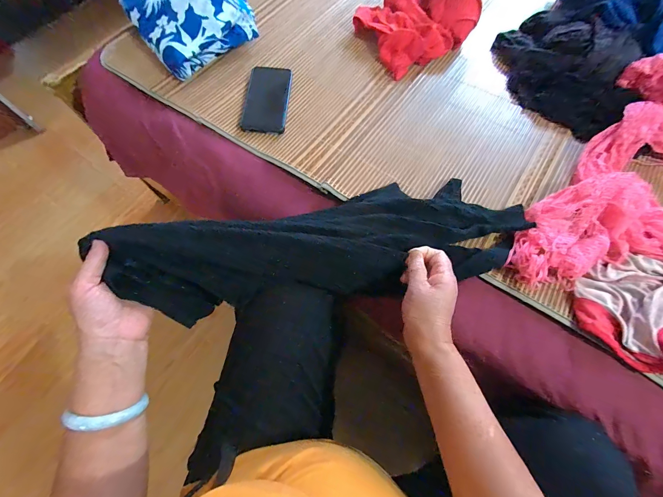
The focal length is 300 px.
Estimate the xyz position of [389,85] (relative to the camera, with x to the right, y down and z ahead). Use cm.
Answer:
(11.2, -31.6, 57.4)

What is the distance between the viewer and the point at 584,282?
41.1 cm

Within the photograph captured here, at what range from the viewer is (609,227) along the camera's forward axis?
1.387 feet

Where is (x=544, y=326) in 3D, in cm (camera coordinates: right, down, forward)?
(28.5, 10.4, 39.8)

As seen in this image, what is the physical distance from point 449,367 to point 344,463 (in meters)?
0.160

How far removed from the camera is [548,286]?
0.410m

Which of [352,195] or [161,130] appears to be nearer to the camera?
[352,195]

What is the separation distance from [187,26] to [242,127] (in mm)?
219

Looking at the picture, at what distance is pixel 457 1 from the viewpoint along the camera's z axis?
570 mm

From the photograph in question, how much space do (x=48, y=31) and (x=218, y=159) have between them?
1.631m

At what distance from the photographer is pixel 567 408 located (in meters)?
0.373

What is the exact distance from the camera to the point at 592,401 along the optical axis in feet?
1.218

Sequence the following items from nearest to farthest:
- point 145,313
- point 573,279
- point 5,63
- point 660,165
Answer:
point 145,313, point 573,279, point 660,165, point 5,63

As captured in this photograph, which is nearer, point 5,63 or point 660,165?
point 660,165

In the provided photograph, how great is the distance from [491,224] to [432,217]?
0.293 ft

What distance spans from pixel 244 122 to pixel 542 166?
51.8cm

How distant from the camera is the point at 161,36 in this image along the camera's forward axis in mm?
546

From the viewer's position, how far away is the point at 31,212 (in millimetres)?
978

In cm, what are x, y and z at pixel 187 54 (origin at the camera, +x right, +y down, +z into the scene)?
(-26.2, -35.3, 54.0)

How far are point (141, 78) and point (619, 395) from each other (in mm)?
899

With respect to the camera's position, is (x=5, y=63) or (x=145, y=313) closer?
(x=145, y=313)

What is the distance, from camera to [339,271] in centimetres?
42.8

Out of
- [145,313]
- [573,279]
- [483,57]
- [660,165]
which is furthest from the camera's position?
[483,57]
